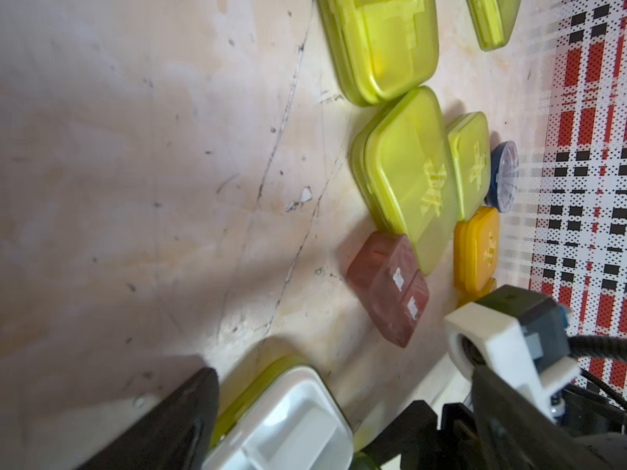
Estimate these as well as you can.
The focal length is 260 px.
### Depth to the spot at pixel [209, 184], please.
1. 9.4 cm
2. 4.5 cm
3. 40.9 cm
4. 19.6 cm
1.

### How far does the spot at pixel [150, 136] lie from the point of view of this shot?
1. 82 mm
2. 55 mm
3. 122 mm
1.

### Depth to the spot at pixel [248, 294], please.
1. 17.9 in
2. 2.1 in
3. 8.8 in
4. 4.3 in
4.

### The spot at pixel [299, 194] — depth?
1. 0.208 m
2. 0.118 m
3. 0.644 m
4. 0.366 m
2.

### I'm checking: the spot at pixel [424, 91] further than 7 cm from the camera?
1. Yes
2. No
1.

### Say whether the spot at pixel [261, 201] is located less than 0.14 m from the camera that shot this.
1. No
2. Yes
2.

